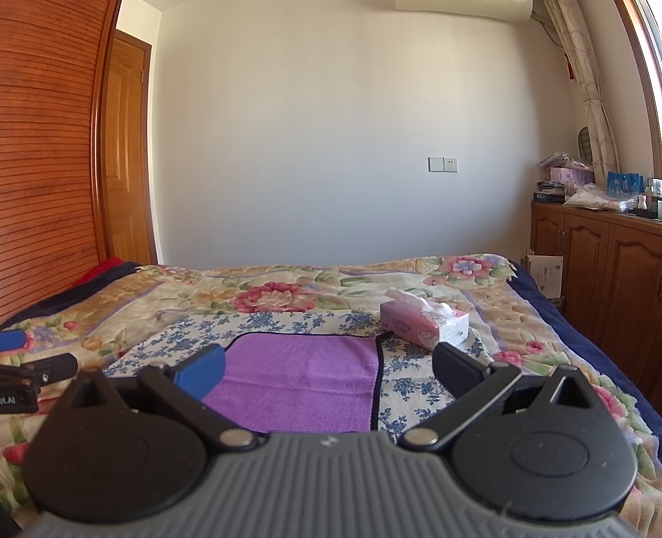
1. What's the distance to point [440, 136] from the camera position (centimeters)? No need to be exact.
161 cm
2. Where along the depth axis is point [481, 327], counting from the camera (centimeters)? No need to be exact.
61 cm
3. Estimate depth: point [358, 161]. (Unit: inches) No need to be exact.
67 in
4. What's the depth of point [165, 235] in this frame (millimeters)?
1991 mm
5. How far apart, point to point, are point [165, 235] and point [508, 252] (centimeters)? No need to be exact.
228 cm
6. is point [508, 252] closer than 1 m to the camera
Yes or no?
no
